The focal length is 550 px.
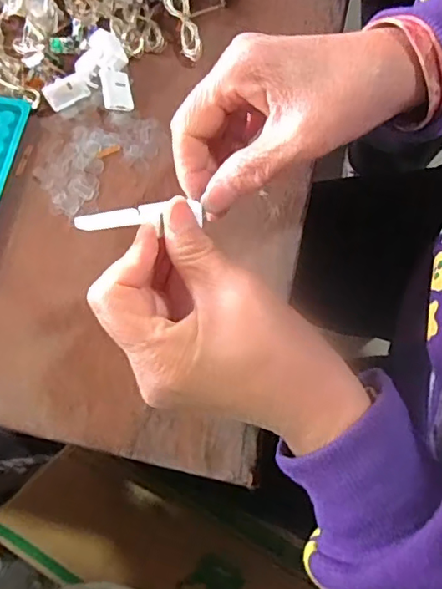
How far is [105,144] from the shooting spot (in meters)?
0.364

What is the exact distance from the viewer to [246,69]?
0.229 m

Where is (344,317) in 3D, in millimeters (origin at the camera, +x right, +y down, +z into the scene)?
(127, 22, 561)

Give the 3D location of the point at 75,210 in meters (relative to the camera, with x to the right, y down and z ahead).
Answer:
(-0.094, -0.056, 0.363)

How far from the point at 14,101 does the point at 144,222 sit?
0.195m

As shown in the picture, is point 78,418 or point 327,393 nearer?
point 327,393

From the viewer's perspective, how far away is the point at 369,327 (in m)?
0.558

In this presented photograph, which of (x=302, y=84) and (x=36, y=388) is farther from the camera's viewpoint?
(x=36, y=388)

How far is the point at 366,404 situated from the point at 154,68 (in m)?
0.268

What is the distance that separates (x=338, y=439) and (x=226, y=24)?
0.960 ft

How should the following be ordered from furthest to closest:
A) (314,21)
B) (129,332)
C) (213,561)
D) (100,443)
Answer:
1. (213,561)
2. (314,21)
3. (100,443)
4. (129,332)

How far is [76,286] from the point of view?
348mm

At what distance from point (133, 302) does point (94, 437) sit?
133 millimetres

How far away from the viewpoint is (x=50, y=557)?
0.552 metres

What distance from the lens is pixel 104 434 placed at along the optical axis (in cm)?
32.9

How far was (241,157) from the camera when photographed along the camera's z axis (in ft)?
0.796

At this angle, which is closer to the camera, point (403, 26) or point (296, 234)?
point (403, 26)

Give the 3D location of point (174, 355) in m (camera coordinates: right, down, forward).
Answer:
(-0.018, 0.023, 0.224)

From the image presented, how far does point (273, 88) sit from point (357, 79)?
36mm

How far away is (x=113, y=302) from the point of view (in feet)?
0.735

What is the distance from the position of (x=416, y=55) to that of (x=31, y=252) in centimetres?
25.6

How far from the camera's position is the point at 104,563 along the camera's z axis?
0.559 metres

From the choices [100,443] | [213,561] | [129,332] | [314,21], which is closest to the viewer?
[129,332]
